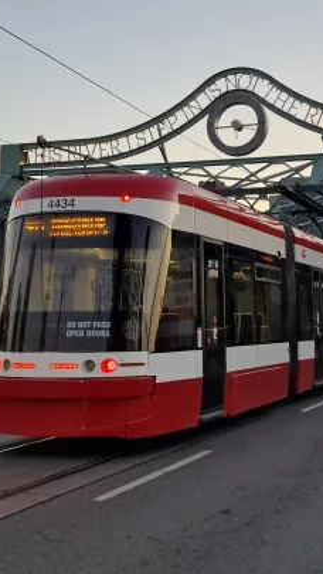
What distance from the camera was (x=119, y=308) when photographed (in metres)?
11.2

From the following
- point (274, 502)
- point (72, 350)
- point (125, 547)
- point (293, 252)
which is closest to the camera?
point (125, 547)

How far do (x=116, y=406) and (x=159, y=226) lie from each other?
7.80ft

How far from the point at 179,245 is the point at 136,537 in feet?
17.0

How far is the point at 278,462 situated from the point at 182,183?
4088 mm

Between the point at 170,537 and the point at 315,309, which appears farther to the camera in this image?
the point at 315,309

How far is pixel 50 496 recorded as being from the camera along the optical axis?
30.0 feet

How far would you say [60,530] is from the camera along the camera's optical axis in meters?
7.80

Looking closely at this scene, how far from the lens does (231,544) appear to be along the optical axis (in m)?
7.40

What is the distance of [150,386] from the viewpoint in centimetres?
1126

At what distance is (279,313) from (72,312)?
620cm

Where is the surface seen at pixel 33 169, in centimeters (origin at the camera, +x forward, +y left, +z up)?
(3015, 435, 400)

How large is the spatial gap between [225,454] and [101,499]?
322 centimetres

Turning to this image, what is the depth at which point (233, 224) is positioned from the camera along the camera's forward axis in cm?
1417

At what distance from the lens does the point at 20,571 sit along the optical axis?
21.8 ft

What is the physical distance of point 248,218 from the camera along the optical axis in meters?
15.0

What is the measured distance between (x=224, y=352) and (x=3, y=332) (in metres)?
3.60

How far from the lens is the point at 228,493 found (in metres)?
9.33

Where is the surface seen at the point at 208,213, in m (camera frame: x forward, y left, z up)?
(13.19, -0.71, 1.10)

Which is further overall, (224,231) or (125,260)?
(224,231)

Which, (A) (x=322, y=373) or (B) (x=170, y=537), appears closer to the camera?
(B) (x=170, y=537)

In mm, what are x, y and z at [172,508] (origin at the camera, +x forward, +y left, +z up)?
(8699, -112, -2092)

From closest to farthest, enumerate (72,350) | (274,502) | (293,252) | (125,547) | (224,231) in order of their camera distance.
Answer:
(125,547), (274,502), (72,350), (224,231), (293,252)
